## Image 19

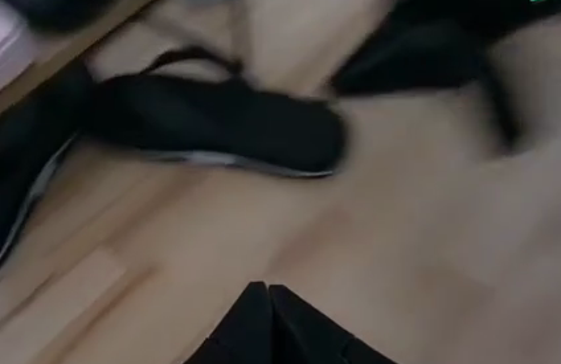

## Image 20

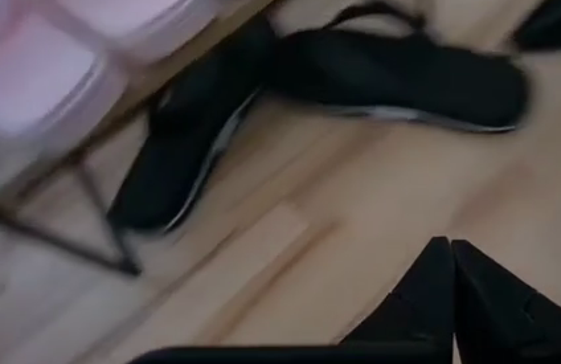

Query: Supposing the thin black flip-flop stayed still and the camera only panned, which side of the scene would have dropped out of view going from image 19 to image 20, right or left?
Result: Right.
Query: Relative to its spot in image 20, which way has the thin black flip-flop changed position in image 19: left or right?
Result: Left.
